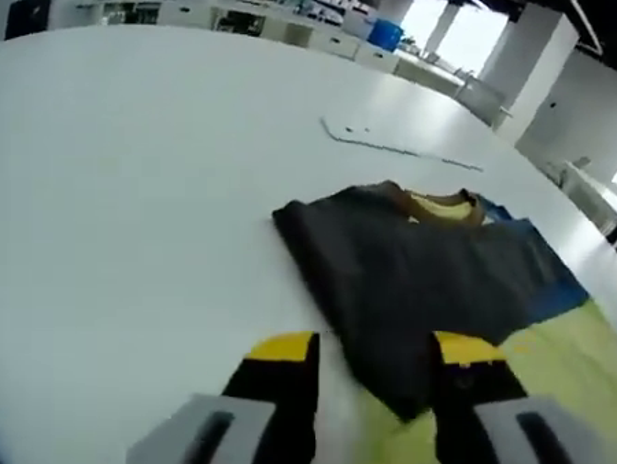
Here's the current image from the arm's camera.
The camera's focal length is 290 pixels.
Question: Which is farther away in this picture, the surface at (520, 387) or the garment at (450, 290)?
Answer: The garment at (450, 290).

Question: Give the depth of the surface at (172, 209) relative to the camera.
Answer: Approx. 181 mm.

Question: Depth estimate for the surface at (413, 238), please.
Answer: Approx. 220 mm.

Question: Which one is more distant from the lens: the surface at (521, 94) or the surface at (376, 357)?
Answer: The surface at (521, 94).

